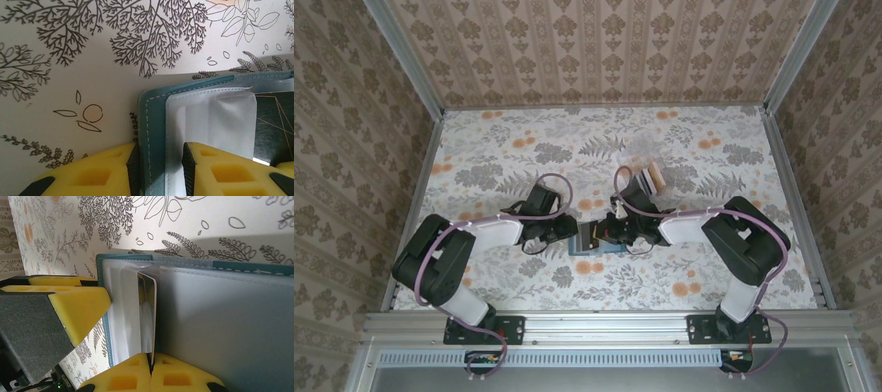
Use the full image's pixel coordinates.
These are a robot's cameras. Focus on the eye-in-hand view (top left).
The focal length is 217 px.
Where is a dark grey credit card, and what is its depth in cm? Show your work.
Position in the image: (280, 125)
Edges: (279, 163), (280, 92)
Size in pixels = √((280 - 279)² + (163 - 92)²) = 71 px
Physical size ≈ 4.1 cm
Distance = focal length · physical size / size in pixels = 217 · 4.1 / 71 = 12.5 cm
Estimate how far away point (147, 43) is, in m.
0.09
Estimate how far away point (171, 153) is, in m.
0.09
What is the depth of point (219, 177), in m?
0.07
